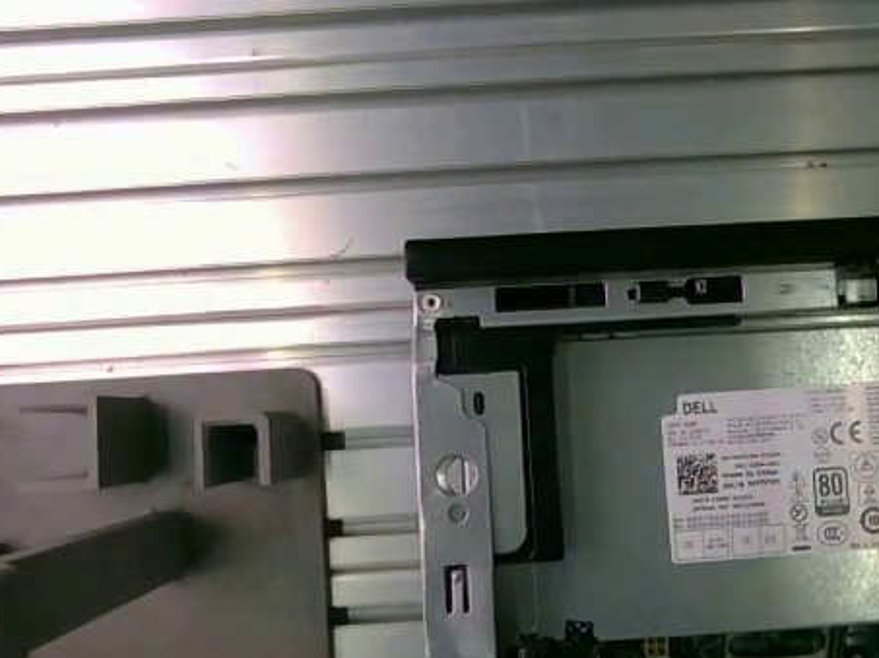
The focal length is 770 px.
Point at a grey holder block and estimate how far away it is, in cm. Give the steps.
Pixel: (125, 453)
Edges: (91, 396), (95, 488)
Size in the image = sqrt((95 - 91)^2 + (488 - 396)^2) = 92 px
Real size ≈ 3.7 cm
Distance from the camera = focal length * real size / size in the image = 770 * 3.7 / 92 = 31.0 cm
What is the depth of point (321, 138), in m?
0.361
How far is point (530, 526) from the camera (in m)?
0.183
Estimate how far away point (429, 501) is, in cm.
18.1
